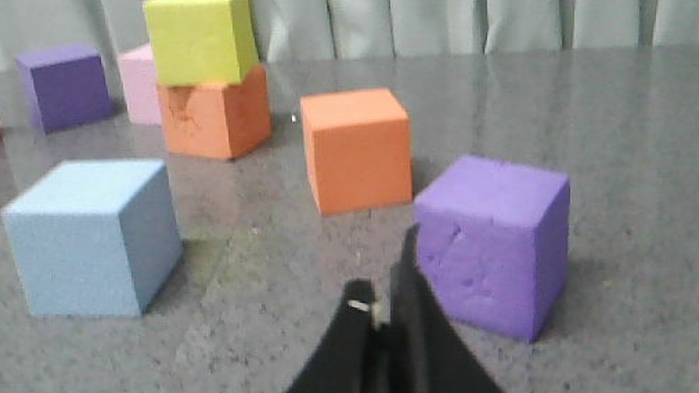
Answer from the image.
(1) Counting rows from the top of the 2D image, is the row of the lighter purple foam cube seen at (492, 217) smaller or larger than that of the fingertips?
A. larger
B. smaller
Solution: B
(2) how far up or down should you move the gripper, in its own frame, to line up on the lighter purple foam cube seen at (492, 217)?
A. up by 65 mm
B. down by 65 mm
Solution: B
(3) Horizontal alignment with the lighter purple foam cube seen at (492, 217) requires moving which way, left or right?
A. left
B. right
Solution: B
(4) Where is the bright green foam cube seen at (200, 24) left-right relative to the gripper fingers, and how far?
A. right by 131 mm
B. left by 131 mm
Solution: B
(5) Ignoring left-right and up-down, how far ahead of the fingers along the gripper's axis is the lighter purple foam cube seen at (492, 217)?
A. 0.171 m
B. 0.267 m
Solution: A
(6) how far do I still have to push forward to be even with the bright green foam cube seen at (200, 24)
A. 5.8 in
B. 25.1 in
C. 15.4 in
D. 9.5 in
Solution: C
